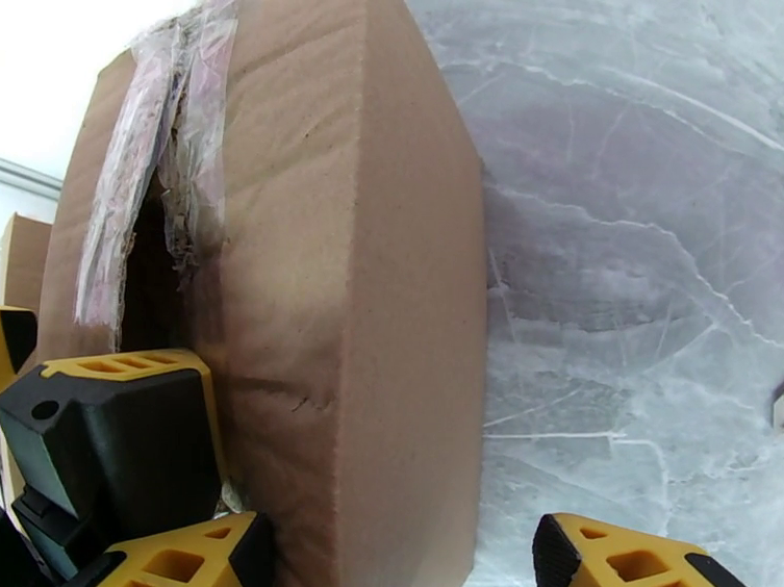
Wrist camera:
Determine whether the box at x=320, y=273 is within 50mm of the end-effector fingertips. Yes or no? No
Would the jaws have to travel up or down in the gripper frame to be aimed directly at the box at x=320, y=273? Up
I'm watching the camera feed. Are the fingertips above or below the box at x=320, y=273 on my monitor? Below
